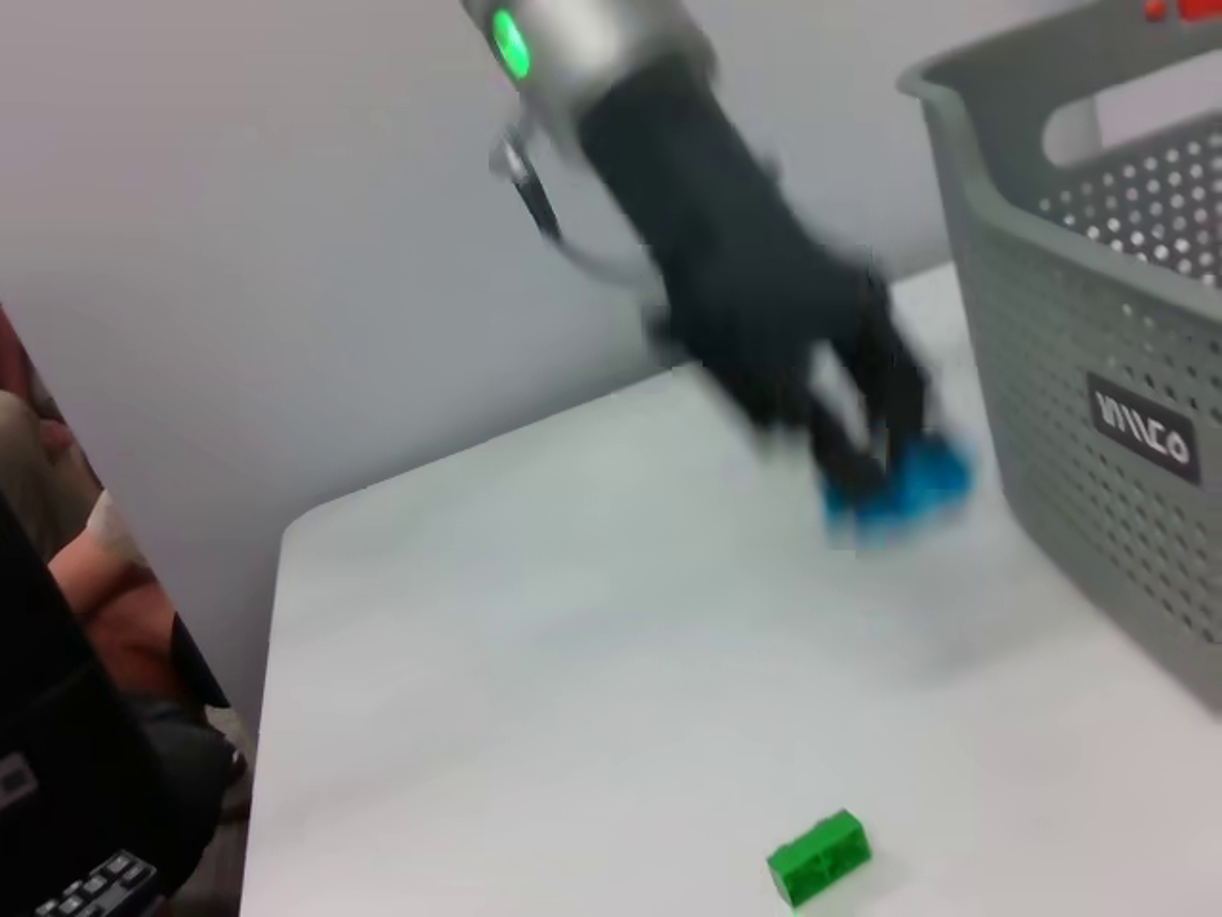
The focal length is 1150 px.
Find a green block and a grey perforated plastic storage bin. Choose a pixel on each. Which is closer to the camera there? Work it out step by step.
Green block: at (825, 854), depth ≈ 37.0 cm
Grey perforated plastic storage bin: at (1089, 262), depth ≈ 33.4 cm
Depths: 33.4 < 37.0
Closer to the camera: grey perforated plastic storage bin
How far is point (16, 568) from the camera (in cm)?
60.0
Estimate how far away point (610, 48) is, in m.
0.425
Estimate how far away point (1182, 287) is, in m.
0.297
